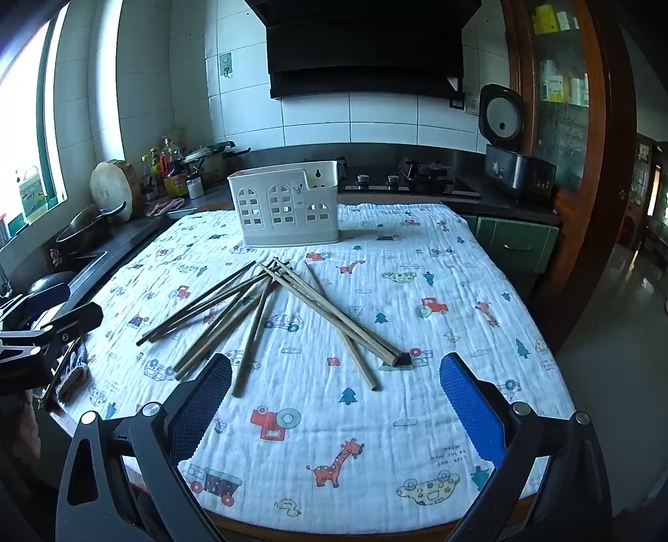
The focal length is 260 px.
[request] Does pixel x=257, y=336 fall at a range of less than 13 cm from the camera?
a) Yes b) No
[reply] b)
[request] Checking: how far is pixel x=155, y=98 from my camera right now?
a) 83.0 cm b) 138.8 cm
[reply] a)
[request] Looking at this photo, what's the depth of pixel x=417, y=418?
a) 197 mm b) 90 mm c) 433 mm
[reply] a)
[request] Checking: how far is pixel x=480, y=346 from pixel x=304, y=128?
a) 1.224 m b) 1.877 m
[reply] a)
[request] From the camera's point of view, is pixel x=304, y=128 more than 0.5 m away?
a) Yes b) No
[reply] a)
